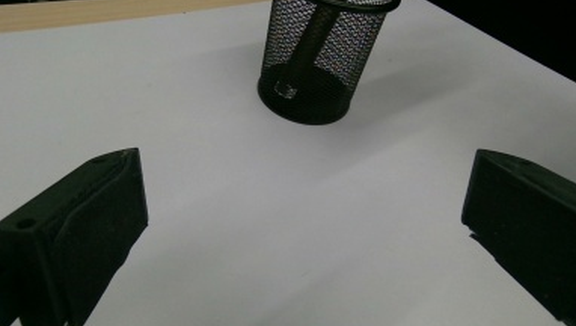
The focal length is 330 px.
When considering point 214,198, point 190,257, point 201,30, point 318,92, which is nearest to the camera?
point 190,257

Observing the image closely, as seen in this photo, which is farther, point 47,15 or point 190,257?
point 47,15

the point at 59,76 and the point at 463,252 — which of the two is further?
the point at 59,76

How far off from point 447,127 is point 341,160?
12.4 centimetres

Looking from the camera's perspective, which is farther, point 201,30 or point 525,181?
point 201,30

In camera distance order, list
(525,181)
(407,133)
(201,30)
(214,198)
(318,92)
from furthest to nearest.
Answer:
(201,30) → (407,133) → (318,92) → (214,198) → (525,181)

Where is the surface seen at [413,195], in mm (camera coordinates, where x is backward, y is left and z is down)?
(-239, -91, 24)

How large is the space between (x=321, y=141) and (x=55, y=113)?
193mm

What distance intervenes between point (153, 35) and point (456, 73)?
334 mm

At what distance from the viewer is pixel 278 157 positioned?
238 millimetres

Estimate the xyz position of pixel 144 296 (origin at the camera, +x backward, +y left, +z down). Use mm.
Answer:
(-158, 70, 65)

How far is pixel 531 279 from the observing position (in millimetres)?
72

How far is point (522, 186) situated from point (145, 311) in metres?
0.16

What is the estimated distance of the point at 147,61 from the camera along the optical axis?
11.15 inches

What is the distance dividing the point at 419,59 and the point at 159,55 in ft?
0.95

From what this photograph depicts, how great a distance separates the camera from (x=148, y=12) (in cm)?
37.6

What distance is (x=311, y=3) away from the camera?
0.20 m

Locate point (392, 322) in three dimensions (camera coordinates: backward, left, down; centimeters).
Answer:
(-17.4, -5.6, 8.4)

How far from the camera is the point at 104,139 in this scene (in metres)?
0.22

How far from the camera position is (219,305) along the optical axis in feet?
0.53

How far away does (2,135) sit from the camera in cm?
20.4

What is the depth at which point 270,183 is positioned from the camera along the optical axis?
0.722 feet

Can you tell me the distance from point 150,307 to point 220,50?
0.788ft
